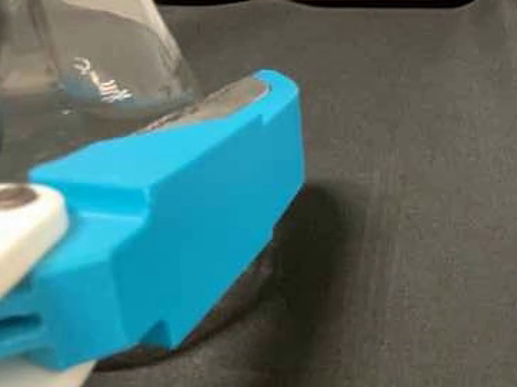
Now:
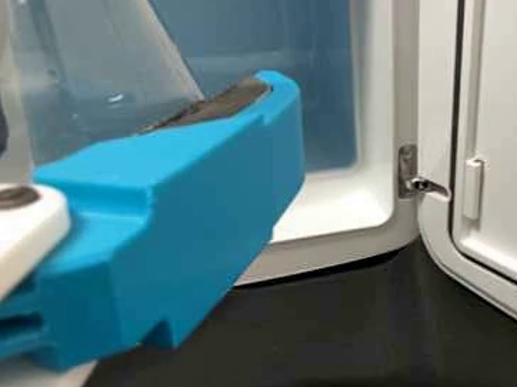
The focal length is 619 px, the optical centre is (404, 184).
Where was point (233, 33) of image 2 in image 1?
out of view
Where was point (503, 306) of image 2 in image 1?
out of view
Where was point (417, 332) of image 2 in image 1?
[502, 70]
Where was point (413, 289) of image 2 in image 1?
[497, 32]
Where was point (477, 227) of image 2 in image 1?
out of view
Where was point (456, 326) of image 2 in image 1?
out of view
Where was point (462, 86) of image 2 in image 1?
out of view
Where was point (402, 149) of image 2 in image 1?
out of view
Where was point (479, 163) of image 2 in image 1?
out of view
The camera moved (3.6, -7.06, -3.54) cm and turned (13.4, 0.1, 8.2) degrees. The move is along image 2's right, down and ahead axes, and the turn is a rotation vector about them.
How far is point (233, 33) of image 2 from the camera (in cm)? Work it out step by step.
In image 1: out of view, so can't triangulate
Depth by eye: about 51.1 cm
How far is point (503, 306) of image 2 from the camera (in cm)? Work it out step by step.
In image 1: out of view, so can't triangulate
Depth by eye: about 34.5 cm
